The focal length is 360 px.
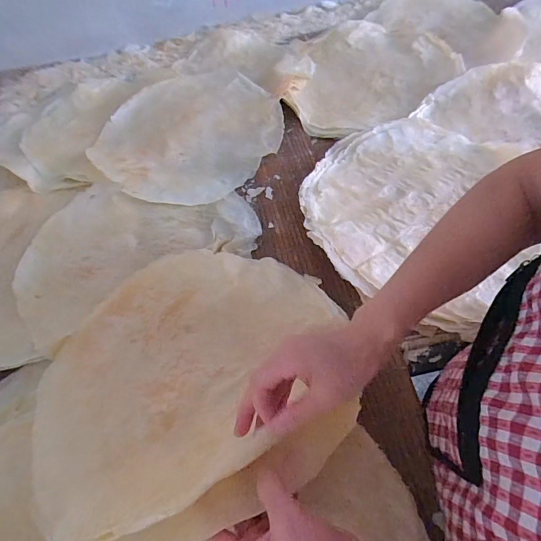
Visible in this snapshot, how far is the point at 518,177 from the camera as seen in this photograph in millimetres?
310

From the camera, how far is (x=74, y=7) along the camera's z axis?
74.9 cm

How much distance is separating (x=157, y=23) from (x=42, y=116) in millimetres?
329

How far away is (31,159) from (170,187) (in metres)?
0.27

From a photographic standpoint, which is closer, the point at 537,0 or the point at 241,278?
the point at 241,278

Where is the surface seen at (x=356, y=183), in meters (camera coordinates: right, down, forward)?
(0.139, -0.140, 0.579)

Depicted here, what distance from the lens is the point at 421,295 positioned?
29.5 centimetres

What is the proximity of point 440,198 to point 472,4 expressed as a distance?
23.40 inches

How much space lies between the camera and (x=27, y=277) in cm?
50.9

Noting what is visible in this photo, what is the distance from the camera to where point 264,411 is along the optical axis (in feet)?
0.93

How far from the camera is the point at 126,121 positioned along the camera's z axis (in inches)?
26.99

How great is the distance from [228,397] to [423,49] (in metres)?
0.77

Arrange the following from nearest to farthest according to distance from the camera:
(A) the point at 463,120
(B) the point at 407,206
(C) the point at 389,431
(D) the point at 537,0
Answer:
1. (C) the point at 389,431
2. (B) the point at 407,206
3. (A) the point at 463,120
4. (D) the point at 537,0

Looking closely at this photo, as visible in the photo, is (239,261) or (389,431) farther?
(239,261)

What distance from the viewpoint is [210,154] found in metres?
0.64

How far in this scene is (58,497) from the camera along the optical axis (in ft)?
1.15

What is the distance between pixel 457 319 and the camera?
0.44 metres

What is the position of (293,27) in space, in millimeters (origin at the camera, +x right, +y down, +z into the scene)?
(54, -580, 857)

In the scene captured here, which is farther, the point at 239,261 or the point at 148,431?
the point at 239,261

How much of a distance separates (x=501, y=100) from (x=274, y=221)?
464 millimetres

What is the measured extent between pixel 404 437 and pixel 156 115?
26.24 inches

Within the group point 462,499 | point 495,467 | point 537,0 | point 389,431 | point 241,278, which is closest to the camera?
point 495,467

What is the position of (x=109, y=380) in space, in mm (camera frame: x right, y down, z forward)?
(-189, 129, 420)
